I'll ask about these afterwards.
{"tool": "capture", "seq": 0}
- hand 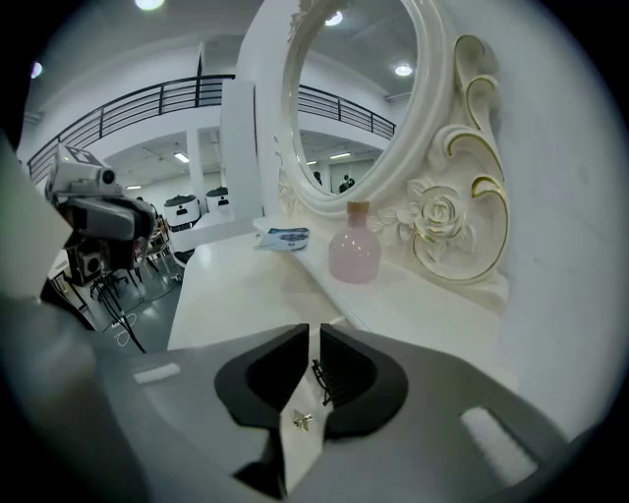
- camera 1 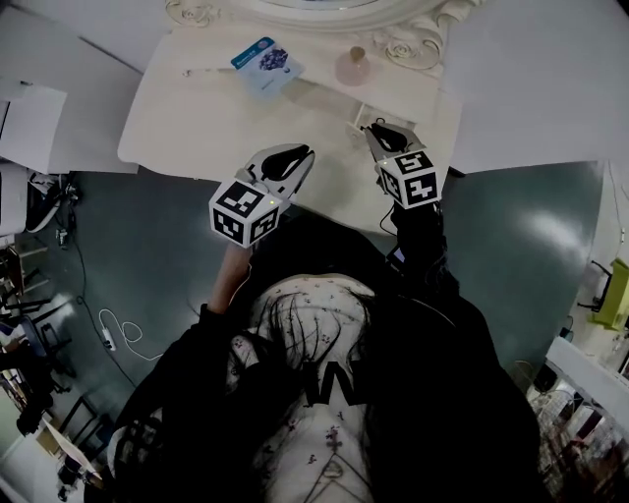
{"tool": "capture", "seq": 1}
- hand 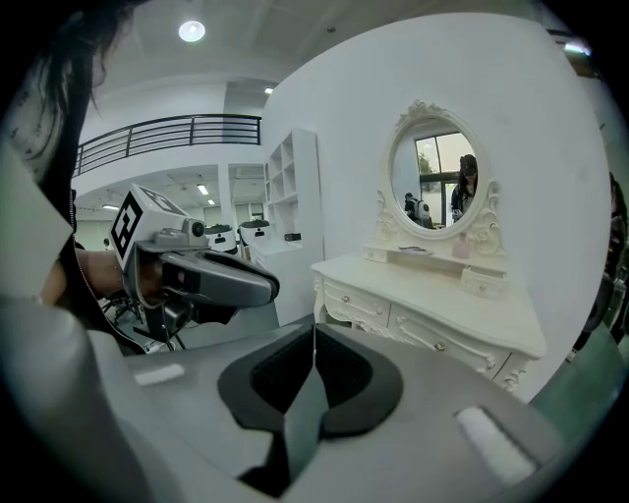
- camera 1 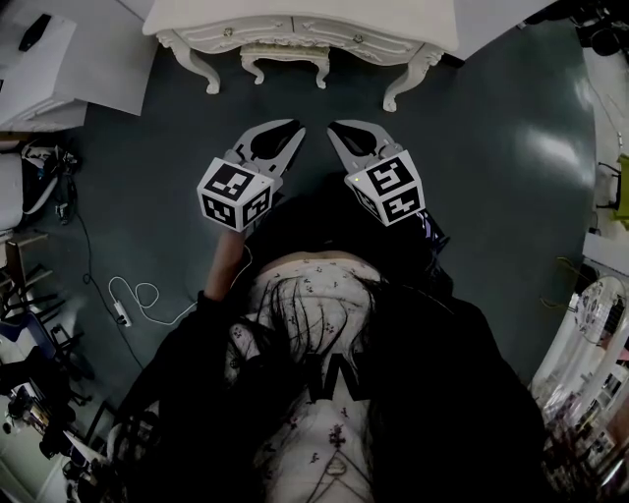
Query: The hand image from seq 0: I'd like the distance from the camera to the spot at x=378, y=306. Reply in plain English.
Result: Its depth is about 6.3 inches.
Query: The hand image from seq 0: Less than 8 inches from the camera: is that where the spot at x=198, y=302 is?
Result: No.
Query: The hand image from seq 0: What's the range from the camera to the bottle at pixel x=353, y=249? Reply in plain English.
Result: That's 7.5 inches.
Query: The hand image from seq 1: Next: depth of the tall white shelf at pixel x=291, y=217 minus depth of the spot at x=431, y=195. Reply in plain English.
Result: Around 50.0 inches deeper.
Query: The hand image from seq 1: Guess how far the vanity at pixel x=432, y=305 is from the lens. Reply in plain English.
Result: About 14.4 inches from the camera.
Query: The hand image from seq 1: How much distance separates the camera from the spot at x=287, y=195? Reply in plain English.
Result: 57.1 inches.
